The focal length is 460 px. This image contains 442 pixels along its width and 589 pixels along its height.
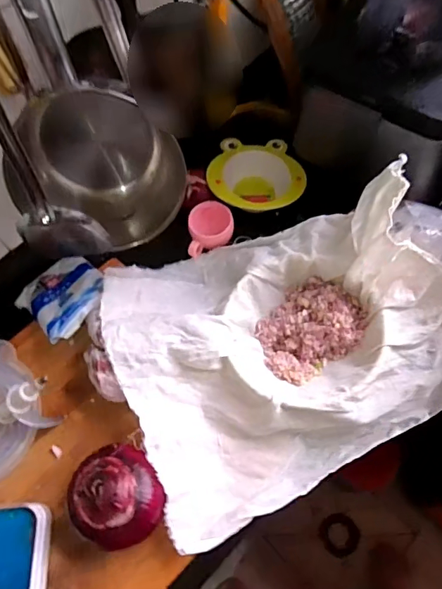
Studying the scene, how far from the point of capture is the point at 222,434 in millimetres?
582

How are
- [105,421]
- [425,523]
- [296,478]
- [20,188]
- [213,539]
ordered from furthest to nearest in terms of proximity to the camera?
[425,523] → [105,421] → [296,478] → [213,539] → [20,188]

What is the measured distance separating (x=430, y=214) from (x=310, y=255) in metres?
0.163

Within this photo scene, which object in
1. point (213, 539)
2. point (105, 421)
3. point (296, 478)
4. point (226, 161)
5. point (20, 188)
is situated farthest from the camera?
point (226, 161)

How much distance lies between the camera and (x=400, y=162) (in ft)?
1.756

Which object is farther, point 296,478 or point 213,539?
point 296,478

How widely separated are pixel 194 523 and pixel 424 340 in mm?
357

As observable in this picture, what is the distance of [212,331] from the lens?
58.3 centimetres

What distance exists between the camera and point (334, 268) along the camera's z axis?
2.020 feet

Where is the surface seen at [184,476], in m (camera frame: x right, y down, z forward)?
(-0.043, 0.216, 0.540)

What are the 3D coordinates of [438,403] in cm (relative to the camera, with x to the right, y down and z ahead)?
(28.0, 14.0, 57.6)

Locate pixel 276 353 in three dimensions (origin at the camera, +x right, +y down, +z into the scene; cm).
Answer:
(7.6, 8.1, 62.6)

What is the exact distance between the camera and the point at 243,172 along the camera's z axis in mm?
733

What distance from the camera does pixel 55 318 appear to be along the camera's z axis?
0.633 m

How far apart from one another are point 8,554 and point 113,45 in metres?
0.563

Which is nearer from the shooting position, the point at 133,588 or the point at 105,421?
the point at 133,588

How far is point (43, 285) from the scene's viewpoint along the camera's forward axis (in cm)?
69.8

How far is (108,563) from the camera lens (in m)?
0.524

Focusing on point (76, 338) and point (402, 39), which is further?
point (76, 338)

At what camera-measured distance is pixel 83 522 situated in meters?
0.500

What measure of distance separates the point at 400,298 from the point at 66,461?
47.4cm

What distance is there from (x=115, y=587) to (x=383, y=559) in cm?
101.3

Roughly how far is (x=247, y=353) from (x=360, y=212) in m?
0.232
